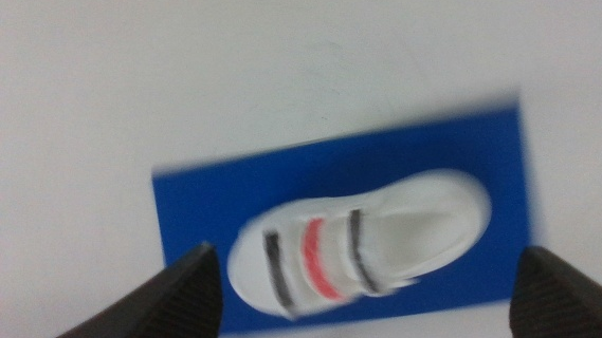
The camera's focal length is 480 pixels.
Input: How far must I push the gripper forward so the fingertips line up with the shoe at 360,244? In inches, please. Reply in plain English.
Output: The approach depth from the fingertips to the shoe at 360,244 is about 3.6 inches.
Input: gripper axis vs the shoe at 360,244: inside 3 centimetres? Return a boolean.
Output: False
